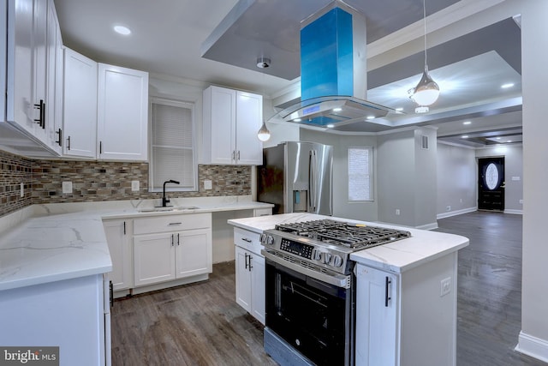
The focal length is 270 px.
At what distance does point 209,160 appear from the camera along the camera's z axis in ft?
12.0

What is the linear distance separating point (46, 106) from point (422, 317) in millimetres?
2397

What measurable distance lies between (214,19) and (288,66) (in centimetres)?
81

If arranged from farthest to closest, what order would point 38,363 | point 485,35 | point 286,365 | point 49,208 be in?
point 49,208 → point 485,35 → point 286,365 → point 38,363

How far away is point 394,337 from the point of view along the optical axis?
124cm

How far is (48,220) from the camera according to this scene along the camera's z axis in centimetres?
229

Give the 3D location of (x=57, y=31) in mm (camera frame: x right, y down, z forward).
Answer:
(-1664, -1166, 2059)

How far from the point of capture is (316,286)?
1526 mm

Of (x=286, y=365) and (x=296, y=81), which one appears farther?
(x=296, y=81)

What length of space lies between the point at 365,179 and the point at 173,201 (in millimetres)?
5003

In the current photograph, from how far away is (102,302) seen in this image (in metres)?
1.15

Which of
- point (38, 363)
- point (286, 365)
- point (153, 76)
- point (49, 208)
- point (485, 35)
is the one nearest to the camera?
point (38, 363)

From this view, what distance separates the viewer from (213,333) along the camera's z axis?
2.24 m

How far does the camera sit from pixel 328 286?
4.77ft

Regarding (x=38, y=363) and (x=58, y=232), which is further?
(x=58, y=232)

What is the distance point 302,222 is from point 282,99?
2.57m

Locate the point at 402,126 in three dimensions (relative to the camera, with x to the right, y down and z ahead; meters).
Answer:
(2.95, -1.29, 6.12)

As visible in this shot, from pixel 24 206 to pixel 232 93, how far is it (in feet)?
8.52

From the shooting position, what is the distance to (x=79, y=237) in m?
1.63

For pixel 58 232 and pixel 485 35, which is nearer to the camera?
pixel 58 232

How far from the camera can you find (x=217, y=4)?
215 centimetres

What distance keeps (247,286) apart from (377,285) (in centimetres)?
131

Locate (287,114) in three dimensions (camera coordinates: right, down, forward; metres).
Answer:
(0.10, -0.53, 2.05)
